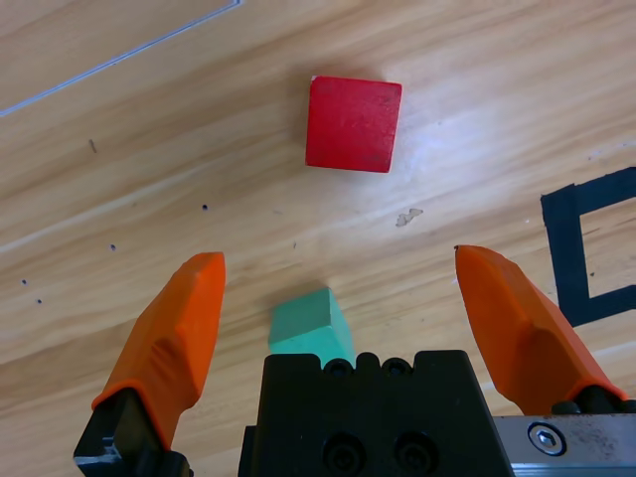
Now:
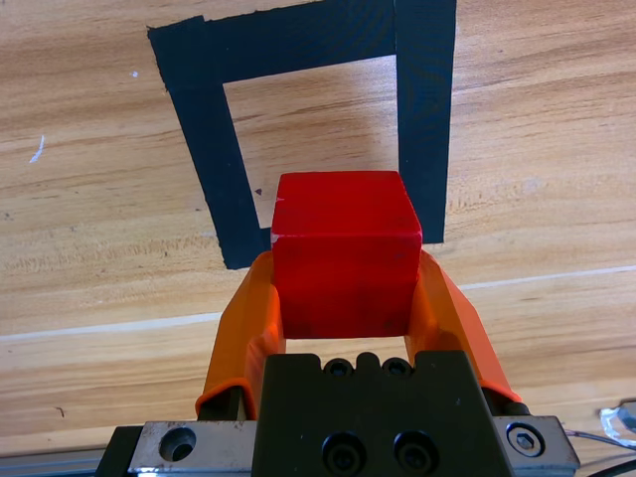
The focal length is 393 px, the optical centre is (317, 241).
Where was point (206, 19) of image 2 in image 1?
[575, 184]
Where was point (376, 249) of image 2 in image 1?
out of view
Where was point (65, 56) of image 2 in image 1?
[489, 219]
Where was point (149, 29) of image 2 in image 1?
[542, 196]
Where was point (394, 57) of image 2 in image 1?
out of view
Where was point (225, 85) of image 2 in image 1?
[580, 217]
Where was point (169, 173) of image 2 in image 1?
[535, 274]
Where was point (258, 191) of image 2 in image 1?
[592, 274]
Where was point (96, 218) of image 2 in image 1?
hidden
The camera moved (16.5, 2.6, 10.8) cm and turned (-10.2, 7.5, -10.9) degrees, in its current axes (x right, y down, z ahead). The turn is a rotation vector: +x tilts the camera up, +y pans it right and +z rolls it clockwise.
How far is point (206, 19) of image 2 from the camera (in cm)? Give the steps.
Same point in image 1: (575, 184)
Lens distortion: small
Corrected for the turn = (575, 184) rotated by (10.2, -7.5, 10.9) degrees = (525, 161)
Parallax in x = 525 − 206 = 319 px
Pixels from centre = 525 − 317 = 208 px
Depth = (focal length × move right − pixels from centre × move ahead) / parallax = (393 × 16.5 − 208 × 10.8) / 319 = (6484.5 − 2246.4) / 319 = 4238.1 / 319 = 13.3 cm
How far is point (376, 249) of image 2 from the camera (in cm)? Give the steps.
Same point in image 1: out of view, so can't triangulate
Depth by eye ≈ 10.7 cm
